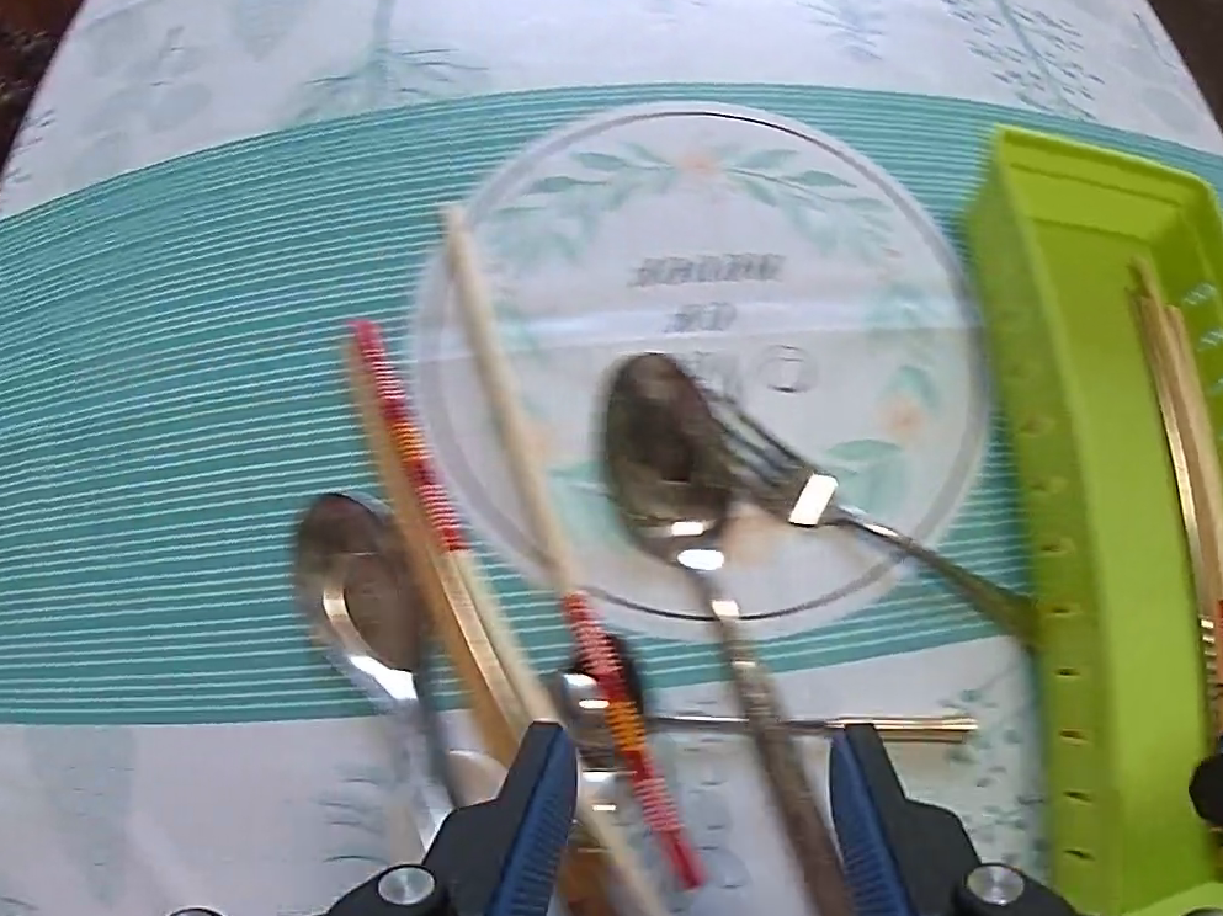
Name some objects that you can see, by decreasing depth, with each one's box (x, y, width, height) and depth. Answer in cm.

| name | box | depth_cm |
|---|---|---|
| metal fork | [708, 392, 330, 254] | 24.1 |
| metal spoon | [544, 670, 433, 86] | 21.3 |
| metal spoon | [292, 492, 161, 370] | 21.2 |

